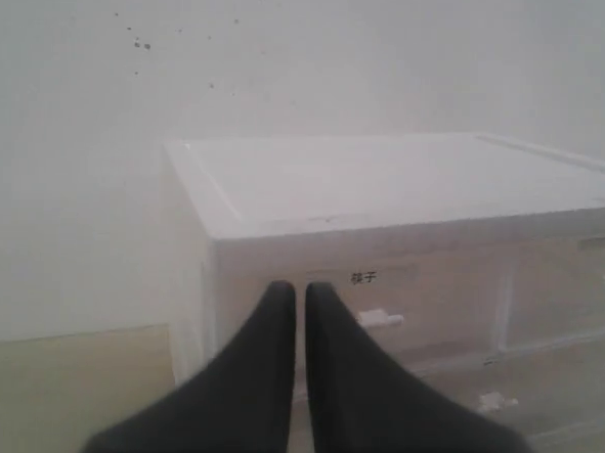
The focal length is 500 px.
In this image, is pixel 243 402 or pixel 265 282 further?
pixel 265 282

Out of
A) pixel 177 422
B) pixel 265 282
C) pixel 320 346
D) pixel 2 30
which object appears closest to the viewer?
pixel 177 422

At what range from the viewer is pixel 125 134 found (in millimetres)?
504

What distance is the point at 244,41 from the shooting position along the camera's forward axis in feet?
1.61

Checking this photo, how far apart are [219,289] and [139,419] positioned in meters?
0.19

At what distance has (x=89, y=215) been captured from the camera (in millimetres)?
528

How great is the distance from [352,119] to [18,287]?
0.40 m

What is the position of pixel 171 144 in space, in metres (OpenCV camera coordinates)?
(-0.128, -0.080, 0.490)

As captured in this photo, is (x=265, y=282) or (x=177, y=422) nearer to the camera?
(x=177, y=422)

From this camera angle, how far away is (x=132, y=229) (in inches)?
21.37

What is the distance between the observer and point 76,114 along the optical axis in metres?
0.49

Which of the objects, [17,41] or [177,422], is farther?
[17,41]

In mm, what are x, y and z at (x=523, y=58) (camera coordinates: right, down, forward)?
(242, -184, 546)

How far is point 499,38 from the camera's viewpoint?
20.99 inches

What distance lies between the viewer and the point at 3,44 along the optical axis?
0.46m

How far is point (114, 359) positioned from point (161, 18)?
1.150 ft

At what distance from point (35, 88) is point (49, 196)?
10.8 cm

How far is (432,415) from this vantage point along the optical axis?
0.06 m

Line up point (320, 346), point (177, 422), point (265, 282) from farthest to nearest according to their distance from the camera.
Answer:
point (265, 282)
point (320, 346)
point (177, 422)

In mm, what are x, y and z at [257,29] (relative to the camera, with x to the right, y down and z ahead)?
(-44, -195, 489)

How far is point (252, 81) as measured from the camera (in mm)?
506

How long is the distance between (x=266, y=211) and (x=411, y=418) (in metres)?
0.23

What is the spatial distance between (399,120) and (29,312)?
454 millimetres
